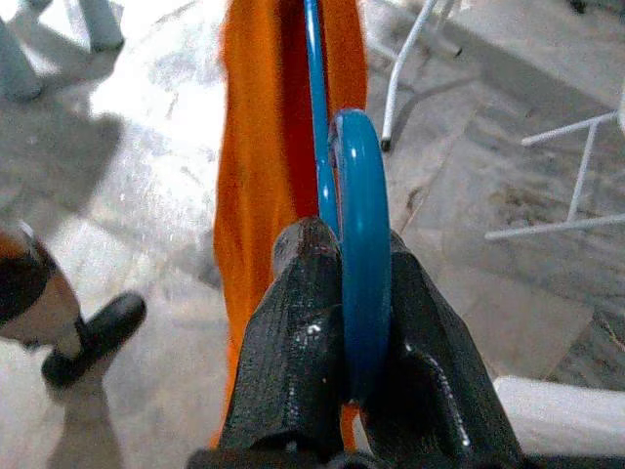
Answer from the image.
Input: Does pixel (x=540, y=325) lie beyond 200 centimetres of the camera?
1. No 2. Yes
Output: 1.
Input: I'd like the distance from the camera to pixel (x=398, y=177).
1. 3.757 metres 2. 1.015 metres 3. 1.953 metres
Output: 2.
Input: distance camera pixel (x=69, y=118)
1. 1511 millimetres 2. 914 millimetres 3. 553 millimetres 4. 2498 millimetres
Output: 2.
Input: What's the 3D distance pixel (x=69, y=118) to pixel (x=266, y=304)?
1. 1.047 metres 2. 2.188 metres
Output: 1.
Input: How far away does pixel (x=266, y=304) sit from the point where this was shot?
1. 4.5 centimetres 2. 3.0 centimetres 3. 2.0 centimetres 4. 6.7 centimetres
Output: 4.
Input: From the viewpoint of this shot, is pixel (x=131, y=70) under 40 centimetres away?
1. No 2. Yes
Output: 1.
